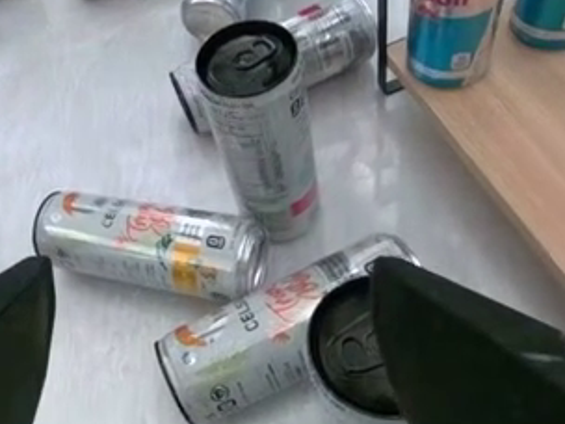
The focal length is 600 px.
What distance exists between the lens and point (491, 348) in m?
0.083

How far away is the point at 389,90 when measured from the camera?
49.4 centimetres

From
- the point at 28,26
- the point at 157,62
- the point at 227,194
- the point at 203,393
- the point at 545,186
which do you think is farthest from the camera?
the point at 28,26

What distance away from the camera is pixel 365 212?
44.6cm

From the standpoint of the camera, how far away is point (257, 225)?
393 millimetres

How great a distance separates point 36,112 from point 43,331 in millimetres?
499

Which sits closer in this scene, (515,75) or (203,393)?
(203,393)

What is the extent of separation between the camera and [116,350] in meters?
0.408

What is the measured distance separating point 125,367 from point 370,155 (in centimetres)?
23.6

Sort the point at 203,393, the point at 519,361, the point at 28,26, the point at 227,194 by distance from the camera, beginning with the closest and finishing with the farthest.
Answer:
the point at 519,361 → the point at 203,393 → the point at 227,194 → the point at 28,26

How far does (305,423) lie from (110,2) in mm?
459

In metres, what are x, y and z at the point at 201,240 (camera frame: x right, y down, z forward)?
(-0.052, 0.018, 0.377)

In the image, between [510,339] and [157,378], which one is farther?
[157,378]

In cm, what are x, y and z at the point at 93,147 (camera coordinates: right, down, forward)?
(-16.5, -5.6, 50.6)

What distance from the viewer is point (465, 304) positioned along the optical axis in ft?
0.298

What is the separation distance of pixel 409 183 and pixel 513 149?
0.075 meters

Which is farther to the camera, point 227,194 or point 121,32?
point 121,32

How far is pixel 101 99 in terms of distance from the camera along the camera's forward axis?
535 mm

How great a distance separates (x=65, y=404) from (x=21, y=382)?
0.346 meters

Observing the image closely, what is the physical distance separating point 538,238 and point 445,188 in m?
0.088

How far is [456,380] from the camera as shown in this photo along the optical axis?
0.091 m

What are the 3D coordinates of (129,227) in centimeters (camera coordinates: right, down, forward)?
(-10.0, 1.1, 38.4)

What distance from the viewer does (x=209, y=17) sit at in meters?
0.510
